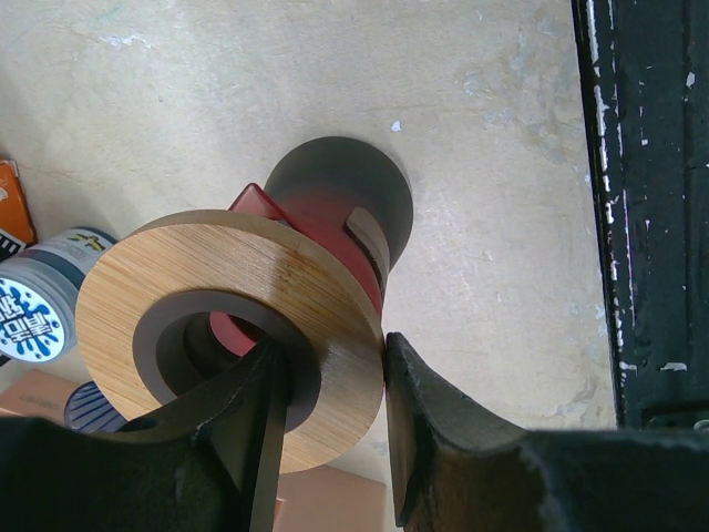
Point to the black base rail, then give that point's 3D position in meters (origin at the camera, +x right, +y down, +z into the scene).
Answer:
(648, 222), at (0.165, -0.027, 0.245)

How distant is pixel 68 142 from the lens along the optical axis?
27.1 cm

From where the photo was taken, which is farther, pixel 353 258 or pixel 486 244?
pixel 486 244

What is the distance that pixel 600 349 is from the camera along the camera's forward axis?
289 mm

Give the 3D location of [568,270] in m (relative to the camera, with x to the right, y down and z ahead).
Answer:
(0.130, 0.001, 0.268)

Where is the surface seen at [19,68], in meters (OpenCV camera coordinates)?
(-0.203, -0.120, 0.254)

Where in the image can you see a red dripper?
(343, 249)

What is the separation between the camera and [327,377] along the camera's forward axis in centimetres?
13.2

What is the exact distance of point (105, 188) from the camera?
28.2 centimetres

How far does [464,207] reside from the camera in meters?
0.258

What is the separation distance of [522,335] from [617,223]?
0.093 m

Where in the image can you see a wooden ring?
(238, 277)

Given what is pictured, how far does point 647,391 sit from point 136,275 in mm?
325

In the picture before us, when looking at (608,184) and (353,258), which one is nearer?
(353,258)

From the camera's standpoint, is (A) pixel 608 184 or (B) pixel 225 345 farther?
(A) pixel 608 184

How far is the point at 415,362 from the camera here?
111mm

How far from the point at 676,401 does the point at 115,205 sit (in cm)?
40.6

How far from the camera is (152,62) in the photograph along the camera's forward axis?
9.57 inches

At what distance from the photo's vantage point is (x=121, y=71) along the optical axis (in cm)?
24.7

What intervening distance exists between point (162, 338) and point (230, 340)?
0.086 feet
